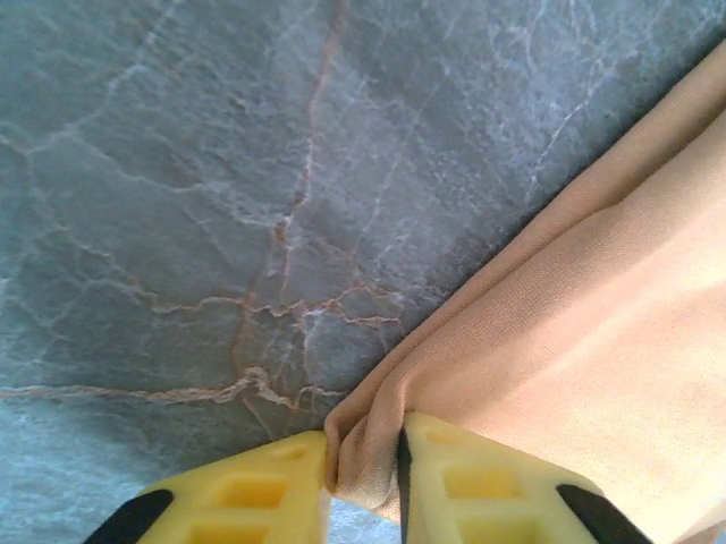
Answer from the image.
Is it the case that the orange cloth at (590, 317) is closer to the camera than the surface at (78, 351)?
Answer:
No.
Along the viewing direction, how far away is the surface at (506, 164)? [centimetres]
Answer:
Approximately 7.5 centimetres.
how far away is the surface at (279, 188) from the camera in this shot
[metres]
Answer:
Roughly 0.063 metres.
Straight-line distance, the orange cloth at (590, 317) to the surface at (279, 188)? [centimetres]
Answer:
The distance is about 7.0 centimetres.
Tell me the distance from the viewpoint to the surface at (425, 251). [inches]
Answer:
3.1 inches.
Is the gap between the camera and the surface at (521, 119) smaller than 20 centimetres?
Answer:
Yes.
